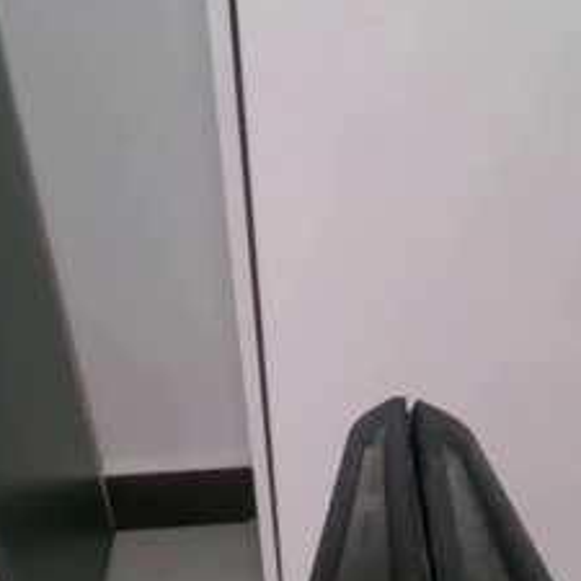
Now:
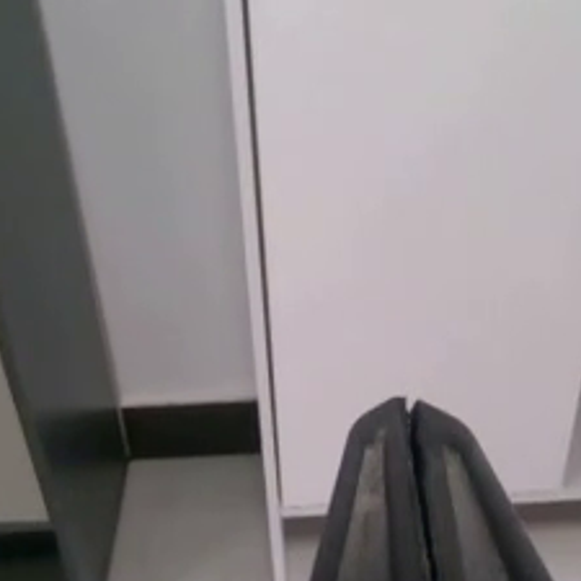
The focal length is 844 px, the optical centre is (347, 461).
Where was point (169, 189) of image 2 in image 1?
[152, 242]
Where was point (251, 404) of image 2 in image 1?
[246, 470]
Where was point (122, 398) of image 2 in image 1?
[105, 466]
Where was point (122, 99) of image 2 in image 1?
[97, 143]
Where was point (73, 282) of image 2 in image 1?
[44, 351]
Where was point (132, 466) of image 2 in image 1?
[118, 538]
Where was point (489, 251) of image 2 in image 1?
[530, 338]
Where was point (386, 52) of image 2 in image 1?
[411, 112]
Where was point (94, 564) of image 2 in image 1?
out of view
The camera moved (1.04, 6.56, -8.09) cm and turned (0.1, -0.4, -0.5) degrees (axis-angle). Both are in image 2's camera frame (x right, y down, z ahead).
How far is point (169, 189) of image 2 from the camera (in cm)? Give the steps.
Same point in image 1: (152, 242)
Lens distortion: small
Corrected for the turn = (152, 242) rotated by (-0.1, 0.4, 0.5) degrees = (160, 242)
Shift in y = 242 - 189 = 53 px
Pixels from centre = 242 - 461 = -219 px
Depth = (focal length · move down - pixels from centre · move ahead) / shift = (844 · 6.56 - (-219) · (-8.09)) / 53 = (5536.64 - 1771.71) / 53 = 3764.93 / 53 = 71.0 cm
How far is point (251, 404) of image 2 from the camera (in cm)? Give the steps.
Same point in image 1: (246, 470)
Lens distortion: small
Corrected for the turn = (246, 470) rotated by (-0.1, 0.4, 0.5) degrees = (252, 471)
Shift in y = 471 - 404 = 67 px
Pixels from centre = 471 - 461 = 10 px
Depth = (focal length · move down - pixels from centre · move ahead) / shift = (844 · 6.56 - 10 · (-8.09)) / 67 = (5536.64 - (-80.9)) / 67 = 5617.54 / 67 = 83.8 cm
